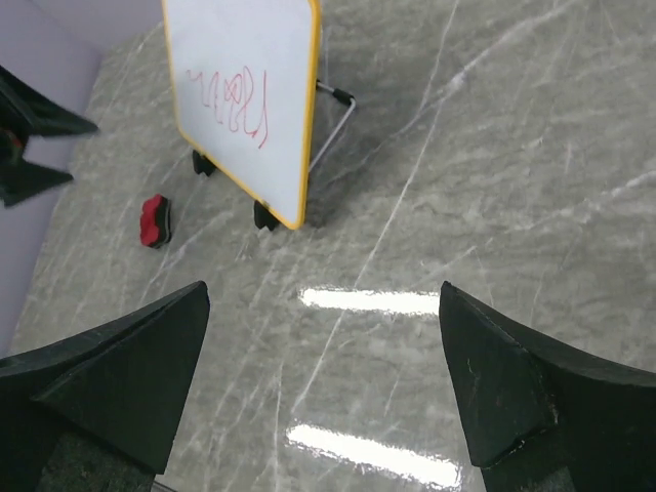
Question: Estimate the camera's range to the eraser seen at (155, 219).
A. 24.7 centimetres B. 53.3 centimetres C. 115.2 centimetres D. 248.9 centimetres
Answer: B

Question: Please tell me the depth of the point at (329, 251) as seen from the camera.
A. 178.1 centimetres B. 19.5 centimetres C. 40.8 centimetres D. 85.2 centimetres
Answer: C

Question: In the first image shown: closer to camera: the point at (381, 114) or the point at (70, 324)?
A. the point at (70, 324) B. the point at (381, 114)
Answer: B

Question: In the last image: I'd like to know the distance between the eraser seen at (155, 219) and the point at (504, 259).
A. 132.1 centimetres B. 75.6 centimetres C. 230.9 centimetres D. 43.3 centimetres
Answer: D

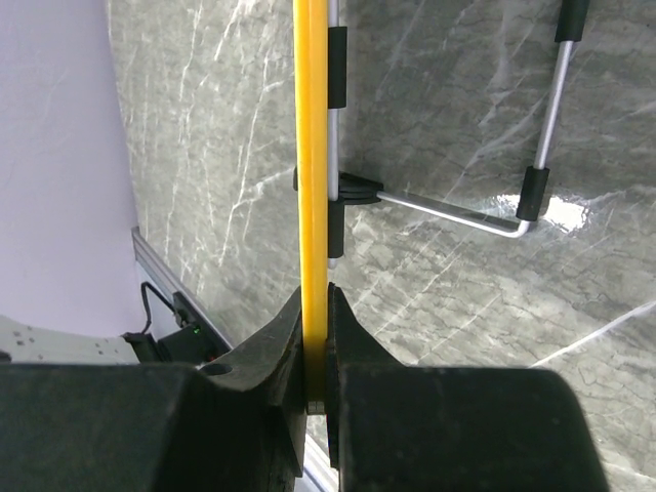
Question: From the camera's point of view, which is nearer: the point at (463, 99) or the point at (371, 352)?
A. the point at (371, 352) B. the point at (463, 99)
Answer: A

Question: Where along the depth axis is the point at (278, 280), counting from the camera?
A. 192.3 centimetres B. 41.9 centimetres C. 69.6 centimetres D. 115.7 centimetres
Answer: B

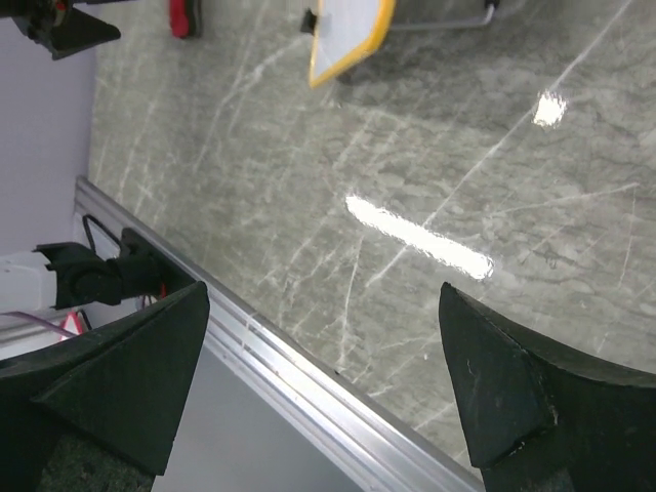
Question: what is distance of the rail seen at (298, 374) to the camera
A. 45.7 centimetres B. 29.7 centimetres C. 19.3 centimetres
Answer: A

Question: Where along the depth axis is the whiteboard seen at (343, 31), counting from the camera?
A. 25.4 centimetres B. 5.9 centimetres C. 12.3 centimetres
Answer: A

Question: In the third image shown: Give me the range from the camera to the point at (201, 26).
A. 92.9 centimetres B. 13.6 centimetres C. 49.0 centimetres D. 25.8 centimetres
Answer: C

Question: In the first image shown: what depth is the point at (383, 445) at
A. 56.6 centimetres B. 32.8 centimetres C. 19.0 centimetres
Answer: B

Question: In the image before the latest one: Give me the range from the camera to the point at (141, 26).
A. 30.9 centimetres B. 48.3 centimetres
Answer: B

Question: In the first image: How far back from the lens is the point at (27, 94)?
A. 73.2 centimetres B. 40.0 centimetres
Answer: B

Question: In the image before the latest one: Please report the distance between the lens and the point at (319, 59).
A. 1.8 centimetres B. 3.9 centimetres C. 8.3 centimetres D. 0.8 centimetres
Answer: C

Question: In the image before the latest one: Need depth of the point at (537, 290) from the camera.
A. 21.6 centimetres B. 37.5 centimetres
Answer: A

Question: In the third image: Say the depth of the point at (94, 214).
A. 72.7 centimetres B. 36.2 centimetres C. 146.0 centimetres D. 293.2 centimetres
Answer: A

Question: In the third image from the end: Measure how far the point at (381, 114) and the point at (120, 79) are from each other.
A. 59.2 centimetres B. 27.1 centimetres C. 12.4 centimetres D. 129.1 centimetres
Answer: A

